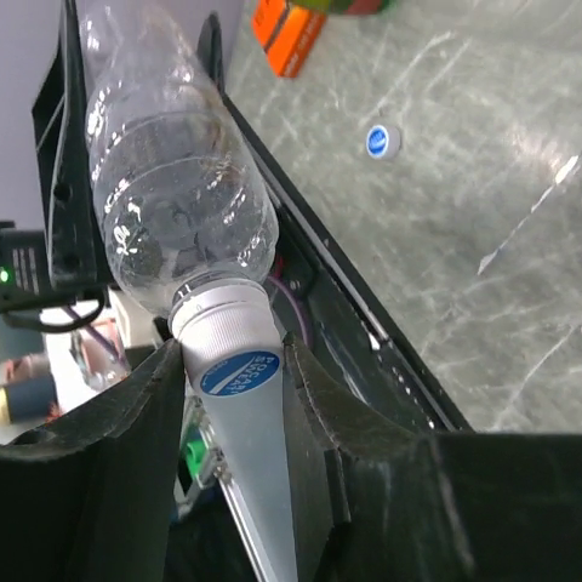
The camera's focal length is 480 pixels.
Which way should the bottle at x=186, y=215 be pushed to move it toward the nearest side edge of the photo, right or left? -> left
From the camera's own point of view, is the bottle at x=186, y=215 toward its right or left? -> left
